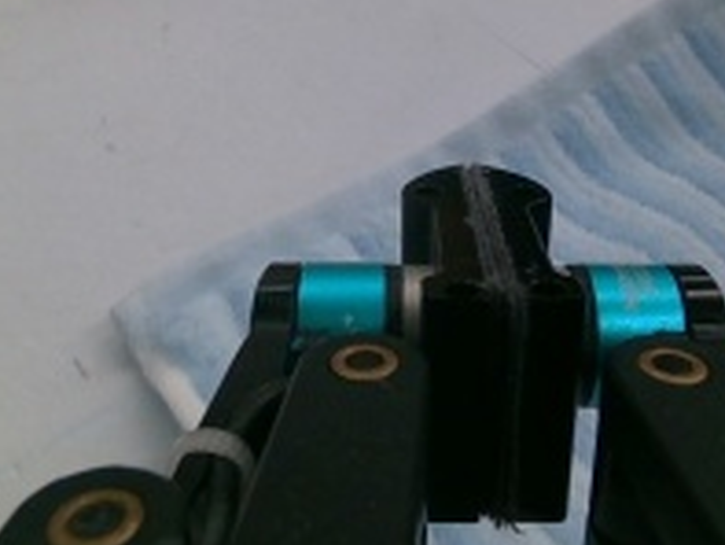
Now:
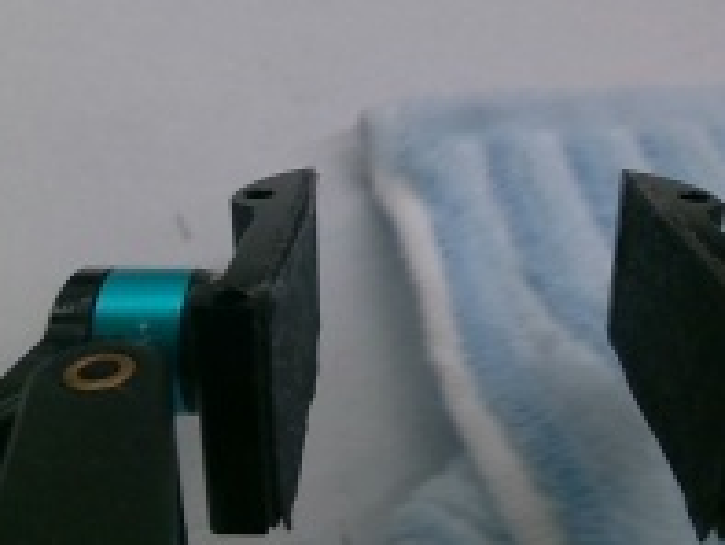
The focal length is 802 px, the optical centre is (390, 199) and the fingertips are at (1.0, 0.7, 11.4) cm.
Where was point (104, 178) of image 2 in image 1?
[12, 340]
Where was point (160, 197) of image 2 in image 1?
[58, 347]
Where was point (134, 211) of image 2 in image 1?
[39, 363]
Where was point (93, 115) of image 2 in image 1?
out of view
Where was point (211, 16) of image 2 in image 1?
[87, 191]
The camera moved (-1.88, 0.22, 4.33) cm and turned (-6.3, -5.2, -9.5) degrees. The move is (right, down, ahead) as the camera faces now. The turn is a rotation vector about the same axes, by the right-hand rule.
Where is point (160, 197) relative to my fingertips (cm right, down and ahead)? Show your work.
Match in image 1: (58, 347)
Lens distortion: small
Corrected for the turn = (58, 347) rotated by (6.3, 5.2, 9.5) degrees = (131, 206)
Disparity in x = 131 - 160 = -29 px
Pixels from centre = 131 - 390 = -259 px
Depth = (focal length * move right - pixels from centre * move ahead) / disparity = (802 * (-1.88) - (-259) * 4.33) / (-29) = (-1507.76 - (-1121.47)) / (-29) = -386.29 / (-29) = 13.3 cm
Right of the camera = (x - centre x) * depth / focal length = (160 - 390) * 13.3 / 802 = -3.8 cm
Down from the camera = (y - centre y) * depth / focal length = (197 - 199) * 13.3 / 802 = 0.0 cm
Offset = (right, down, depth) - fingertips = (-3.8, 0.0, 13.3) - (1.0, 0.7, 11.4) = (-4.8, -0.7, 1.9) cm
Is that point where the fingertips would close? no
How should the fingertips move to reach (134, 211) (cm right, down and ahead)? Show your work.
Match in image 1: (39, 363)
Lens distortion: small, but the point shifts too little to triangulate reliably
Depth by eye: about 13.5 cm
Right of the camera = (x - centre x) * depth / focal length = (134 - 390) * 13.5 / 802 = -4.3 cm
Down from the camera = (y - centre y) * depth / focal length = (211 - 199) * 13.5 / 802 = 0.2 cm
Offset = (right, down, depth) - fingertips = (-4.3, 0.2, 13.5) - (1.0, 0.7, 11.4) = (-5.3, -0.5, 2.1) cm
Is that point where the fingertips would close? no
